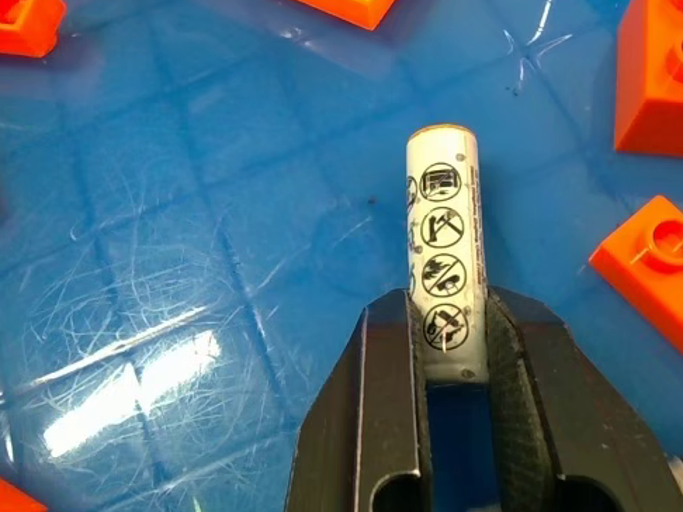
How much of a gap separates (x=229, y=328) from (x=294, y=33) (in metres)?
0.074

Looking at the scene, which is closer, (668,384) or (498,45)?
(668,384)

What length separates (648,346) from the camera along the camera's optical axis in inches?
4.01

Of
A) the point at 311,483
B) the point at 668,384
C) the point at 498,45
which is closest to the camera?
the point at 311,483

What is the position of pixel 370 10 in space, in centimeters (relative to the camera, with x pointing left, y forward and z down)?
(-0.6, 12.3, -5.4)

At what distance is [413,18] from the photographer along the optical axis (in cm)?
13.3

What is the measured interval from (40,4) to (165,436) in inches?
4.18

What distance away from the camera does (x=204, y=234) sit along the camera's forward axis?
0.121 meters

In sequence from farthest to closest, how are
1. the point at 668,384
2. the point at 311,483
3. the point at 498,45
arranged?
1. the point at 498,45
2. the point at 668,384
3. the point at 311,483

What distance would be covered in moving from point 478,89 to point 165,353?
0.089 m

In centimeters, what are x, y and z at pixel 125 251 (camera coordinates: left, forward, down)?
(4.7, 12.2, -0.1)

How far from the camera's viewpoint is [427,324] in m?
0.093

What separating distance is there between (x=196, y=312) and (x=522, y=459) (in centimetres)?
7.2

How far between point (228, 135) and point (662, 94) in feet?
0.295

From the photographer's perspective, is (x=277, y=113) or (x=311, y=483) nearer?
(x=311, y=483)

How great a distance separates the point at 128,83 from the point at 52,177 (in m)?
0.029

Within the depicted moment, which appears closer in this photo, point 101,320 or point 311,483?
point 311,483

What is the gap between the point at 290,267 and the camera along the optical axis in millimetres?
116

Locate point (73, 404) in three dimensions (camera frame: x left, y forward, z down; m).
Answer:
(0.054, 0.112, 0.030)

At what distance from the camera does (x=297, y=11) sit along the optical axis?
13.8cm

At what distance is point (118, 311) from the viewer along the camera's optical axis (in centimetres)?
11.8

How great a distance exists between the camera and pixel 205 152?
128 mm

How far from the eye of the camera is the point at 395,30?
0.133 meters
